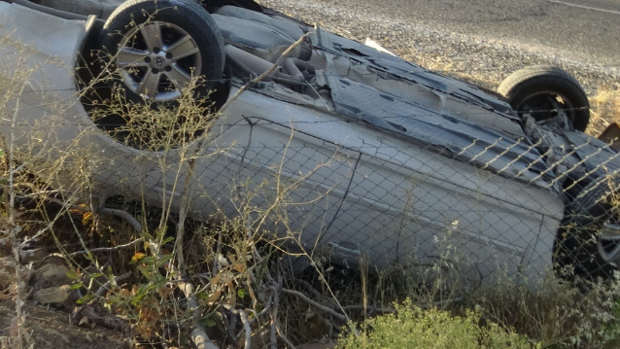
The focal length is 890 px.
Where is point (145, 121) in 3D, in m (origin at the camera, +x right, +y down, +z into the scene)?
(-0.80, -0.26, 4.27)

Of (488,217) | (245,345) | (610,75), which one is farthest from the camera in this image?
(610,75)

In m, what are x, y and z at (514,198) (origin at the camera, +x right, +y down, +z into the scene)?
(1.03, 0.12, 4.52)

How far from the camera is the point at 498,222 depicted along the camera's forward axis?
179 inches

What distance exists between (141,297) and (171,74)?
43.7 inches

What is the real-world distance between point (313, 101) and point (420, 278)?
1.05m

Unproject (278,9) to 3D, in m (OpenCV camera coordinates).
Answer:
(-0.37, -1.91, 10.18)

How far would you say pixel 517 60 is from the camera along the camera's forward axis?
353 inches

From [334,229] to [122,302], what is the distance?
116 centimetres

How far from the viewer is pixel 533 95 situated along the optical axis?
5.88 m

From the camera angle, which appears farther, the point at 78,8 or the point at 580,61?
the point at 580,61

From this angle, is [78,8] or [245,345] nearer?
[245,345]

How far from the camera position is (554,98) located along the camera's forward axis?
19.5ft

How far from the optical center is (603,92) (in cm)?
802

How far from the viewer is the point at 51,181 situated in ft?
14.9

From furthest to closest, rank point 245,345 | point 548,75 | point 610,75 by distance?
point 610,75
point 548,75
point 245,345

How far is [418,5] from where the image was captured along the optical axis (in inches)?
437

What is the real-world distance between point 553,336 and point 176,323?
5.84 feet

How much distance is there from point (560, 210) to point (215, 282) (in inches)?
70.6

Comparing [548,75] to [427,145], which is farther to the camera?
[548,75]

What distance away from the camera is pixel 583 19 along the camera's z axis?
11.1 meters

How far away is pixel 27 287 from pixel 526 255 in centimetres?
254

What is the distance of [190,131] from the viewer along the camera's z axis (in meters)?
4.18
